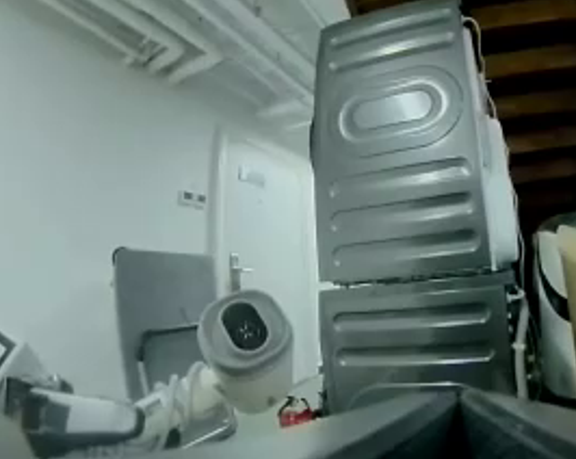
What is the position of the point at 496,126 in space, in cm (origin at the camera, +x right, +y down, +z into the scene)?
(56.3, -30.8, 76.7)

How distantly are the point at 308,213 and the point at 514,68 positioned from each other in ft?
8.083

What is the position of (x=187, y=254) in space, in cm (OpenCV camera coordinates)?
(-60.3, 14.4, 212.8)

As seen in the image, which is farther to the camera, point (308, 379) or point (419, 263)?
point (308, 379)

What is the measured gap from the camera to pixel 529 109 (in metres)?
1.499

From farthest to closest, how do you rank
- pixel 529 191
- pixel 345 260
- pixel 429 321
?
pixel 529 191, pixel 345 260, pixel 429 321

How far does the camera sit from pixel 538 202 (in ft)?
6.553

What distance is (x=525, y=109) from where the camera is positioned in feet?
4.974

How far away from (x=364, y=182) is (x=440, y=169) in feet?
0.688

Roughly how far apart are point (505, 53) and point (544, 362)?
1703mm

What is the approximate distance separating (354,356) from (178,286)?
1.428m

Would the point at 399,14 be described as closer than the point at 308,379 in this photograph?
Yes

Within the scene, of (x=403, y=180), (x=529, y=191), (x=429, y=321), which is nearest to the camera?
(x=429, y=321)

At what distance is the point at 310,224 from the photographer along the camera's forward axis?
353.1 cm

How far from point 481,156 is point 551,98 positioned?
4.638 feet

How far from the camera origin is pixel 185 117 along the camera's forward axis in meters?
2.444

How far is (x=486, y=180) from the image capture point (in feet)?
2.236

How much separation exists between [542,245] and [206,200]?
2.206 meters

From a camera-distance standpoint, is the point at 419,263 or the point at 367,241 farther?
the point at 367,241

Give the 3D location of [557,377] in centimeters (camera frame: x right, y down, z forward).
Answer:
(102.9, 65.3, 94.5)

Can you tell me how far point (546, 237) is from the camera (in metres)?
1.110

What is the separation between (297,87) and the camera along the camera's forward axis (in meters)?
2.482

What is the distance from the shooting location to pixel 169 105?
2.348 meters
